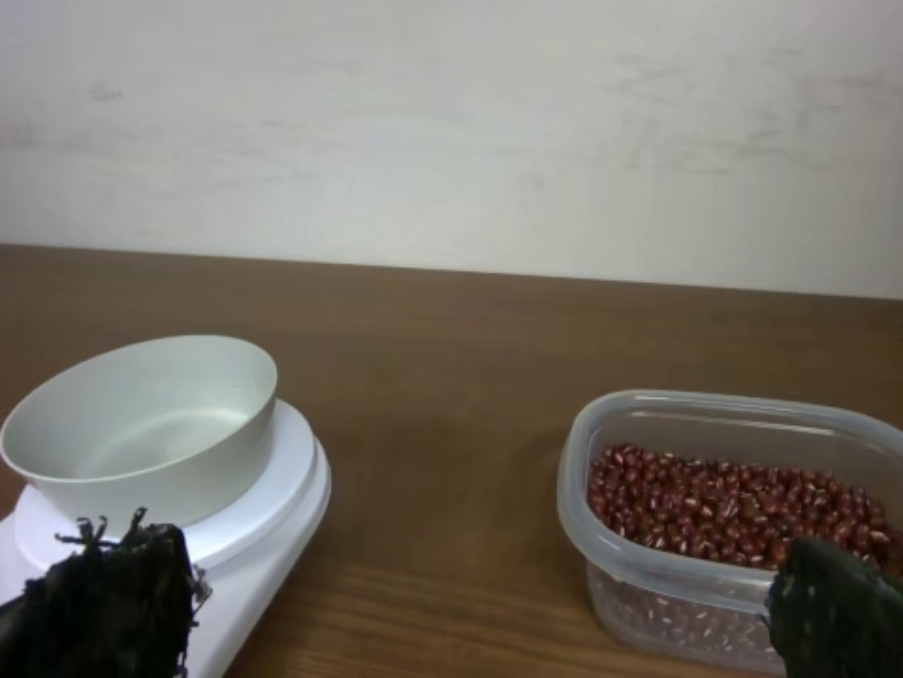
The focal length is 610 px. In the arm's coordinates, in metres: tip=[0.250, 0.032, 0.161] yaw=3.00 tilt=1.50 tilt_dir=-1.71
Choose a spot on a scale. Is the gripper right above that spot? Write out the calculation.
Scale: at (247, 543)
Spot straight below the gripper: below the picture
Error right in the picture ≈ -0.116 m
Error up in the picture ≈ 0.134 m
Picture right, in the arm's axes = (cos(yaw), sin(yaw)) = (cos(3.00), sin(3.00)) = (-0.990, 0.141)
Picture up, in the arm's axes = (-sin(yaw), cos(yaw)) = (-0.141, -0.990)
Move = error right * picture right + error up * picture up = -0.116 * (-0.990, 0.141) + 0.134 * (-0.141, -0.990) = (0.096, -0.149) m
Target = tip + move = (0.250, 0.032) + (0.096, -0.149) = (0.346, -0.117) m
Length of the move = sqrt(0.096^2 + (-0.149)^2) = 0.177 m
Lined up (within 0.02 m)? 0.177 >= 0.02, so no
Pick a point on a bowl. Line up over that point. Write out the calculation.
Bowl: at (134, 434)
Spot straight below the gripper: below the picture
Error right in the picture ≈ -0.200 m
Error up in the picture ≈ 0.200 m
Picture right, in the arm's axes = (cos(yaw), sin(yaw)) = (cos(3.00), sin(3.00)) = (-0.990, 0.141)
Picture up, in the arm's axes = (-sin(yaw), cos(yaw)) = (-0.141, -0.990)
Move = error right * picture right + error up * picture up = -0.200 * (-0.990, 0.141) + 0.200 * (-0.141, -0.990) = (0.170, -0.226) m
Target = tip + move = (0.250, 0.032) + (0.170, -0.226) = (0.420, -0.194) m
Length of the move = sqrt(0.170^2 + (-0.226)^2) = 0.283 m
Lined up already (within 0.02 m)? 0.283 >= 0.02, so no
